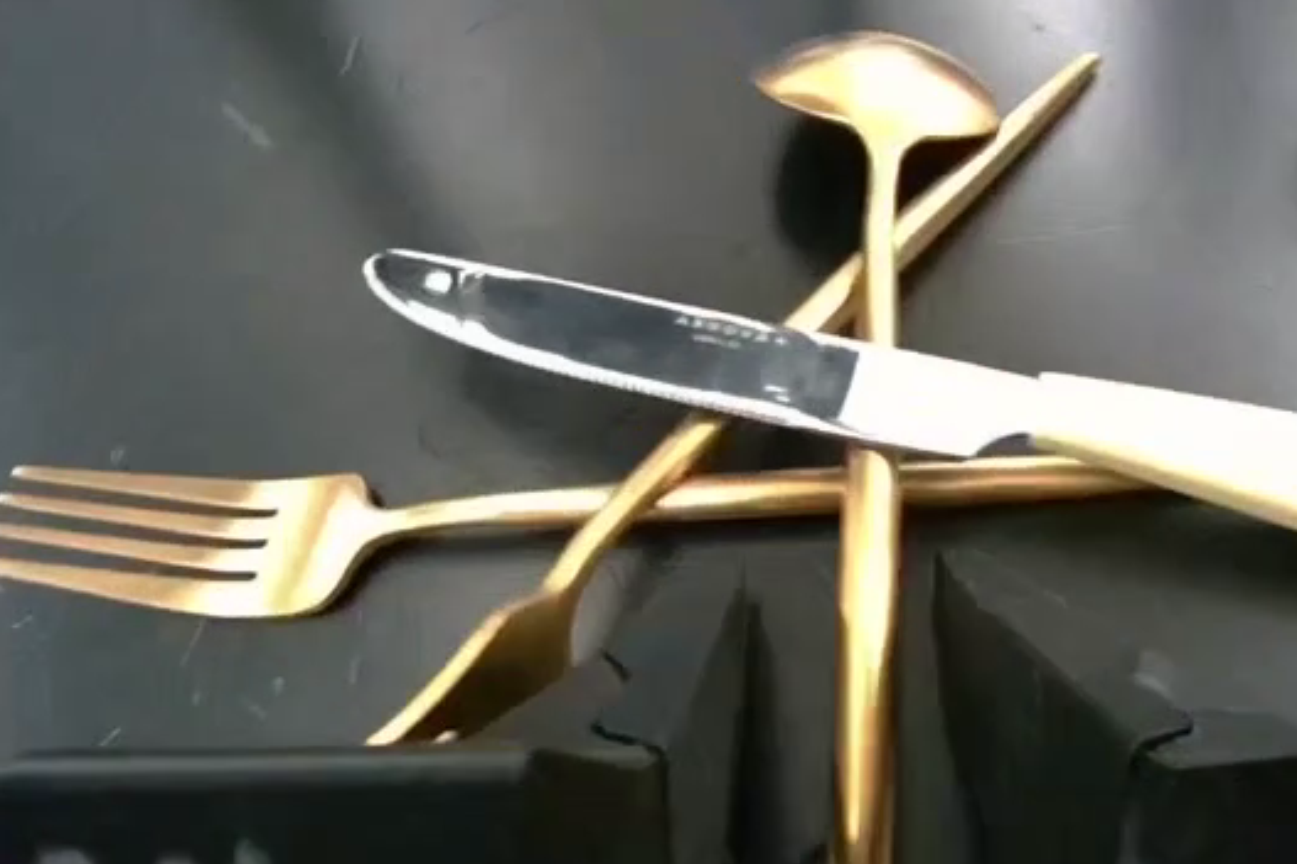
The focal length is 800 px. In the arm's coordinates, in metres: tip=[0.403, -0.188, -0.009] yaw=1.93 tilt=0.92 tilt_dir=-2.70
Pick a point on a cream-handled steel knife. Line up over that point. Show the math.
Cream-handled steel knife: at (958, 404)
Spot straight below the gripper: (842, 587)
Gap right in the image ≈ 0.015 m
Gap up in the image ≈ 0.012 m
Image right, in the arm's axes = (cos(yaw), sin(yaw)) = (cos(1.93), sin(1.93)) = (-0.352, 0.936)
Image up, in the arm's axes = (-sin(yaw), cos(yaw)) = (-0.936, -0.352)
Move = gap right × image right + gap up × image up = 0.015 × (-0.352, 0.936) + 0.012 × (-0.936, -0.352) = (-0.017, 0.010) m
New position = tip + move = (0.403, -0.188) + (-0.017, 0.010) = (0.386, -0.178) m
Length of the move = √((-0.017)² + 0.010²) = 0.01972 m
Lined up before the move (within 0.02 m)? 0.01972 < 0.02, so yes
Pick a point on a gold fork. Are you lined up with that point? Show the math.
Gold fork: at (195, 528)
Spot straight below the gripper: (842, 587)
Gap right in the image ≈ -0.094 m
Gap up in the image ≈ 0.010 m
Image right, in the arm's axes = (cos(yaw), sin(yaw)) = (cos(1.93), sin(1.93)) = (-0.352, 0.936)
Image up, in the arm's axes = (-sin(yaw), cos(yaw)) = (-0.936, -0.352)
Move = gap right × image right + gap up × image up = -0.094 × (-0.352, 0.936) + 0.010 × (-0.936, -0.352) = (0.024, -0.092) m
New position = tip + move = (0.403, -0.188) + (0.024, -0.092) = (0.427, -0.280) m
Length of the move = √(0.024² + (-0.092)²) = 0.095 m
Lined up (within 0.02 m)? 0.095 ≥ 0.02, so no
